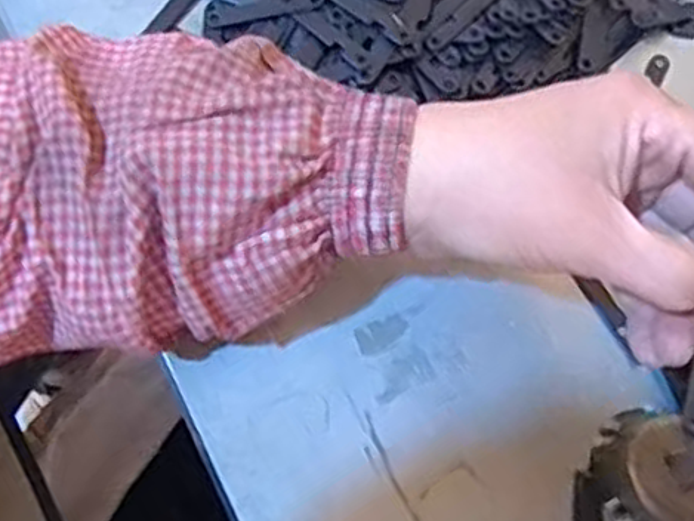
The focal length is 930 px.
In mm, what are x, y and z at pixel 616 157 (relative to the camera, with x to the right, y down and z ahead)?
(82, -33, 300)

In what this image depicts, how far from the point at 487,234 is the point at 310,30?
0.148 meters

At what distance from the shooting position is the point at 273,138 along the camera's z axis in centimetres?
29.2

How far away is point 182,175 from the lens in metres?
0.283

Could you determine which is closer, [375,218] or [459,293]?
[375,218]

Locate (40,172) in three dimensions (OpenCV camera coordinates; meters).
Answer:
(-0.102, -0.029, 0.298)

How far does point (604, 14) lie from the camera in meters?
0.432

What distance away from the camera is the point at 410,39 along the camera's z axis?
396 millimetres

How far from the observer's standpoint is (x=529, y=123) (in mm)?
300

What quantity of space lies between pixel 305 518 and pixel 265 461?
0.081 feet

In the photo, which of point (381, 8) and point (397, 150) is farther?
point (381, 8)

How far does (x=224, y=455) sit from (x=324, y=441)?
38mm

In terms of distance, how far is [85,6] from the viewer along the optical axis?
1.307 feet

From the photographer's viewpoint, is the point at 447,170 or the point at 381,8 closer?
the point at 447,170

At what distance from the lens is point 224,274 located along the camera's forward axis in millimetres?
307

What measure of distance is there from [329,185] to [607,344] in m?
0.153

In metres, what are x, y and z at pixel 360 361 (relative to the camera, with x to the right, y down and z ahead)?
(0.004, 0.039, 0.373)

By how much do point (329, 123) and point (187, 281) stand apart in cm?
7.0

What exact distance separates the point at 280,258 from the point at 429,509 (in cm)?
11.8

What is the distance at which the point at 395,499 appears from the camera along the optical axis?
14.20 inches

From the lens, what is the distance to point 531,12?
0.410 metres
